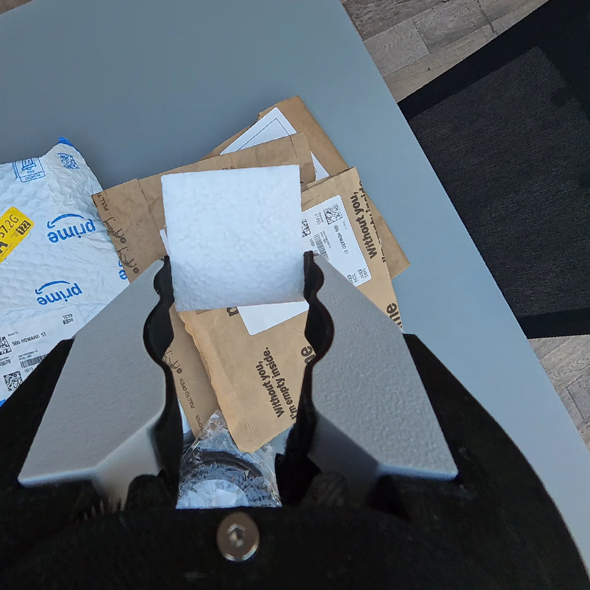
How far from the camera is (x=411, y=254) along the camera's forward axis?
1.646 feet

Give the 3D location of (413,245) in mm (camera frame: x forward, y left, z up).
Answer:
(503, -153, 67)

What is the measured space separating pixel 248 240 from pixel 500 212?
61.1 centimetres

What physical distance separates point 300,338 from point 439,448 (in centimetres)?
34.3

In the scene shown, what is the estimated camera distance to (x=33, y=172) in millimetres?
300

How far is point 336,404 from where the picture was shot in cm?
7.6

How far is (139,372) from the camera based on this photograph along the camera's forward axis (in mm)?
77

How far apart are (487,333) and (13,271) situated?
580 millimetres

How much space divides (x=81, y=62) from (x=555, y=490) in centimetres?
83.5

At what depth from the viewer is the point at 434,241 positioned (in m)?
0.512

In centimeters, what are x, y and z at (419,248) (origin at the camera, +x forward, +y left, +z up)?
(50.5, -16.1, 6.3)

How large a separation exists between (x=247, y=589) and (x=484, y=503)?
4.0cm

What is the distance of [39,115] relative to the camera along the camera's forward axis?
0.369 m

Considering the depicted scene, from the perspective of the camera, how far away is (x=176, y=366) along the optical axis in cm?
38.6

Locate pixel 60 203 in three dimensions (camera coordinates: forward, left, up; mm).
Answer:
(313, 227, 89)

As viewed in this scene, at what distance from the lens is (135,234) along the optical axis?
346 mm

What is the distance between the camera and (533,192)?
58.1cm
